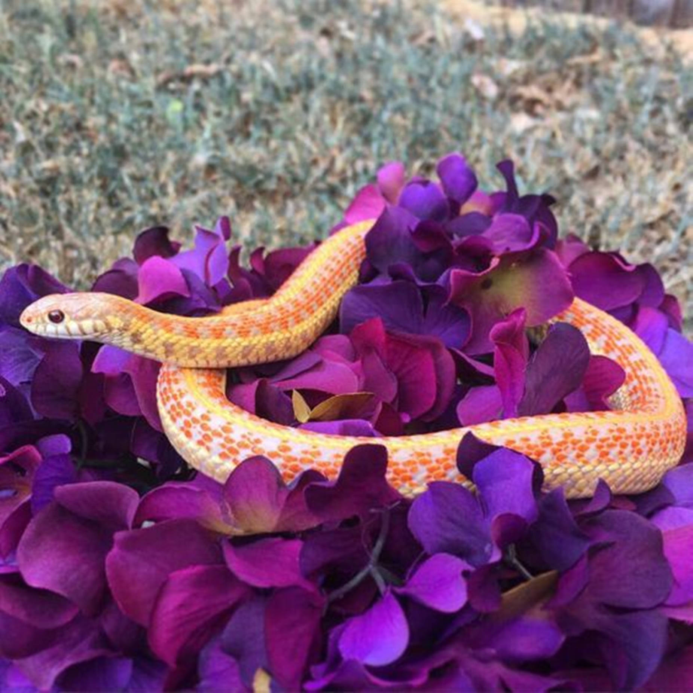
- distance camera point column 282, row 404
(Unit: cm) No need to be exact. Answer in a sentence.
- Along the camera's viewing axis, point column 282, row 404 is 40 cm out.
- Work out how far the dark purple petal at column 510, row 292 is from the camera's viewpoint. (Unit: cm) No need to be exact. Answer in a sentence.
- The camera depth at the dark purple petal at column 510, row 292 is 43 cm.
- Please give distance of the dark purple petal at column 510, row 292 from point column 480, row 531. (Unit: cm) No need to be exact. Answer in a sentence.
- The direct distance between the dark purple petal at column 510, row 292 and point column 480, row 531 works out to 10 cm.
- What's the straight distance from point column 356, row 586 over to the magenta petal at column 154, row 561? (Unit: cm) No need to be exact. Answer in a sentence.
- The estimated distance from the magenta petal at column 154, row 561 to point column 356, row 586 is 5 cm.
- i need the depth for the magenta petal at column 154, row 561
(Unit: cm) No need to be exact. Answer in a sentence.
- The z-distance from the camera to the magenta petal at column 154, row 561 is 35 cm.
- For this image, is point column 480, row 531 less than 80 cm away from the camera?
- yes
